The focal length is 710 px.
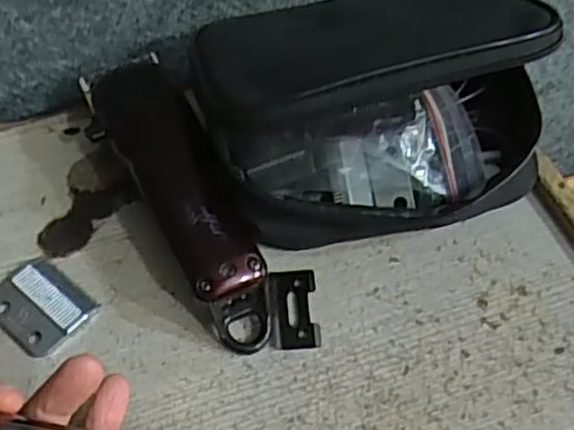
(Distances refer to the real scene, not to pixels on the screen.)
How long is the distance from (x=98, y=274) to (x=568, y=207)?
23.5cm

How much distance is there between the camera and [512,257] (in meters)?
0.350

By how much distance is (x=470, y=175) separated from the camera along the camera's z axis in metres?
0.333

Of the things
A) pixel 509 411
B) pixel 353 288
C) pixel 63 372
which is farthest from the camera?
pixel 353 288

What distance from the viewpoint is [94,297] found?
34.2cm

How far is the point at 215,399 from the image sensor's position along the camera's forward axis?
1.023 feet

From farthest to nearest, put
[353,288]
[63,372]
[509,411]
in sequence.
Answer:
[353,288]
[509,411]
[63,372]

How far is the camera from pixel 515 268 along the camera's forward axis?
1.138ft

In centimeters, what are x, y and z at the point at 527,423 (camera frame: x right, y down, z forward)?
(10.1, 8.8, 30.2)

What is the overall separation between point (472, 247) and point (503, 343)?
5.2 centimetres

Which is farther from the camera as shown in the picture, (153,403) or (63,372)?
(153,403)

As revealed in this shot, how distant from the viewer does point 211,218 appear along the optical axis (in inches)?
12.54

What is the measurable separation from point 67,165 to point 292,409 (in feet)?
0.610

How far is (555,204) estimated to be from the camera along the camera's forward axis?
14.22 inches

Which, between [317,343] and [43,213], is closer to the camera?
[317,343]

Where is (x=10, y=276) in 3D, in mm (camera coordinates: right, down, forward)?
(-137, 30, 347)

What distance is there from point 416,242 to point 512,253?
0.153 ft

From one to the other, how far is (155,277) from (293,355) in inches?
3.11

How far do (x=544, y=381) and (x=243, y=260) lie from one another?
14.2 centimetres

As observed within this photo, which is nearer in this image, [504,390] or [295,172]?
[504,390]

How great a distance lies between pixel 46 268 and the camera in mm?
350

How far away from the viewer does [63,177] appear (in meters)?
0.385

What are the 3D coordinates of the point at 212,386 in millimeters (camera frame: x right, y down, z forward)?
(-33, 76, 315)
